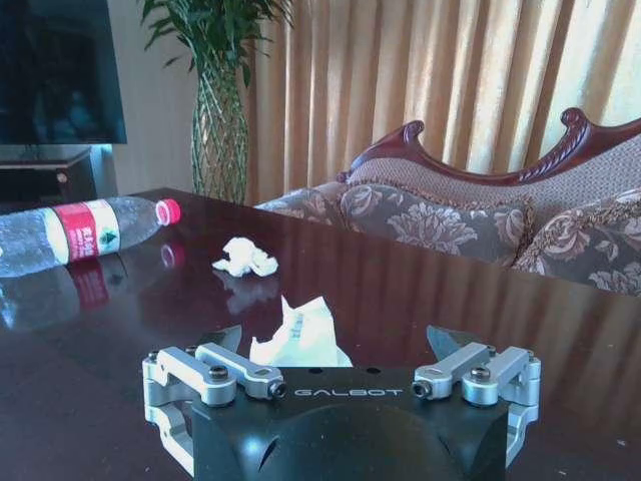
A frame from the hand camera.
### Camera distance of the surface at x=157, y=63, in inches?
It's about 100.2 in away.

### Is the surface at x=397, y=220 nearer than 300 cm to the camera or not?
Yes.

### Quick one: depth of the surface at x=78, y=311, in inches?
It's roughly 13.7 in from the lens.

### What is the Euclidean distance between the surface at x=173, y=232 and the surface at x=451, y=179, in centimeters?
Close to 130.5 cm.

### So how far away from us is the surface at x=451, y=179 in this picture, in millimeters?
Depth: 1582 mm.

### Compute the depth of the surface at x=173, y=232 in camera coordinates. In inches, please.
Close to 21.0 in.

